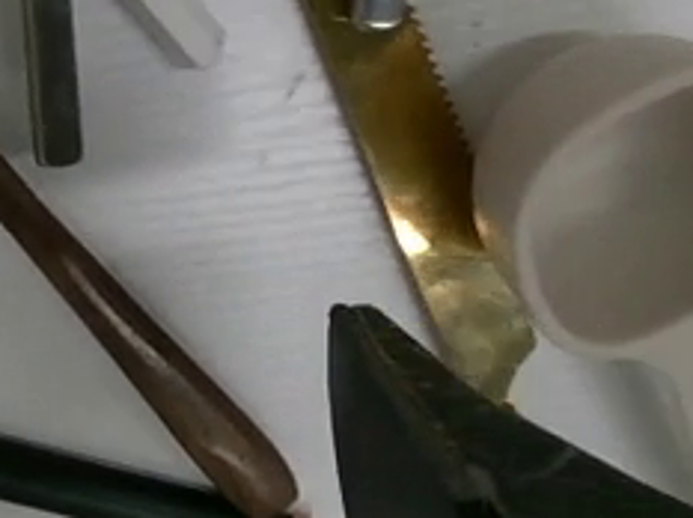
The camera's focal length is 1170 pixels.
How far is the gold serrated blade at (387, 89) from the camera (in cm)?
17.9
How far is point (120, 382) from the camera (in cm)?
19.0
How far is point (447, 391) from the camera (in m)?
0.108
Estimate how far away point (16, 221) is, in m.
0.170
